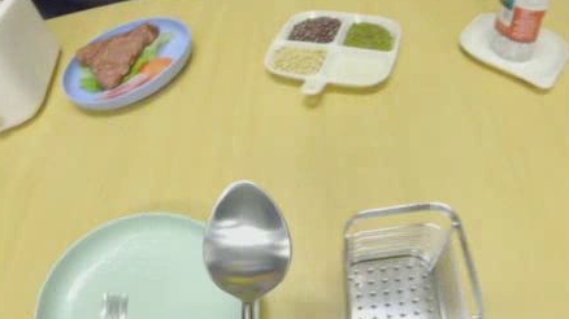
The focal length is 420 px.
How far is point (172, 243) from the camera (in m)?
0.36
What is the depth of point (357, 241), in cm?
28.5
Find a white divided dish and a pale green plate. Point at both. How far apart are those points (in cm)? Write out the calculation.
White divided dish: pixel (334, 48), depth ≈ 50.1 cm
Pale green plate: pixel (151, 280), depth ≈ 33.8 cm
Offset across the image ≈ 33.3 cm
Depth offset = 50.1 − 33.8 = 16.3 cm
Total distance = √(offset across the image² + depth offset²) = √(33.3² + 16.3²) = 37.1 cm
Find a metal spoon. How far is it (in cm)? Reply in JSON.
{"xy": [247, 250], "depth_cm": 15.1}
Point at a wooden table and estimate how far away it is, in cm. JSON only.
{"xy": [564, 199], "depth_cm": 32.2}
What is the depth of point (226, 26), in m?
0.61
